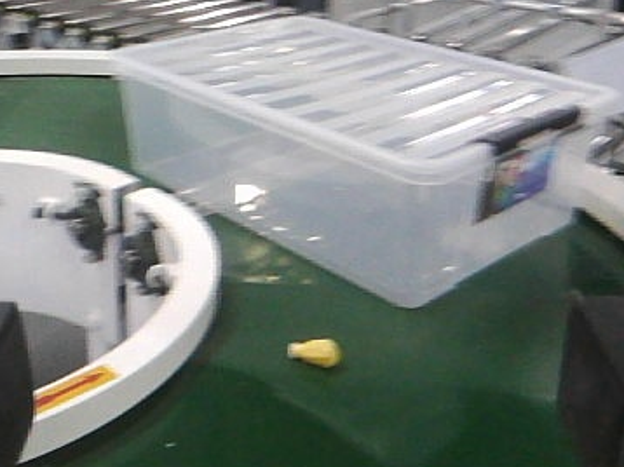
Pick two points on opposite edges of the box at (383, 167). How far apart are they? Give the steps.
Actual span ≈ 61.6 cm
Edges: (125, 106), (570, 212)
Span in the image = √((570 - 125)² + (212 - 106)²) = 457 px
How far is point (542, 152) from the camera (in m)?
0.963
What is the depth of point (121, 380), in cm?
72.5
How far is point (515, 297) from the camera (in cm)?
93.2
